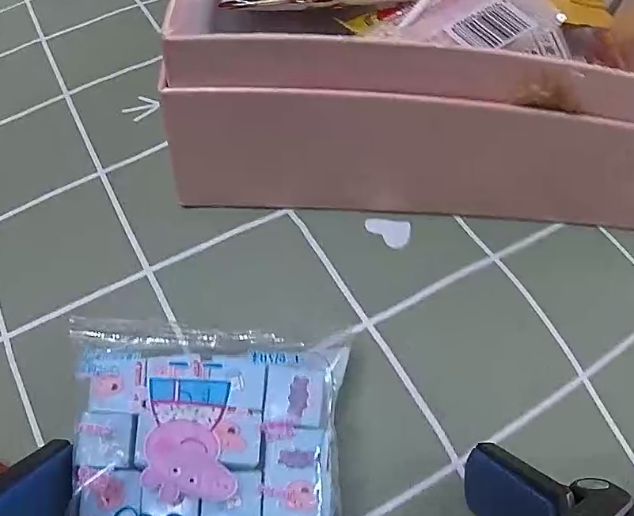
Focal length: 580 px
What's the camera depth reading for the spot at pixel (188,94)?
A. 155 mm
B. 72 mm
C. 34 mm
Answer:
A. 155 mm
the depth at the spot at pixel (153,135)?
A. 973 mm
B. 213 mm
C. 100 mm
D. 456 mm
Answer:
B. 213 mm
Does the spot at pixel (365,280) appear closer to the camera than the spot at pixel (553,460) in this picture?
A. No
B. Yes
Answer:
A. No
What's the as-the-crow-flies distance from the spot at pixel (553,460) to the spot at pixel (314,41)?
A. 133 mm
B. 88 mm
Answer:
A. 133 mm
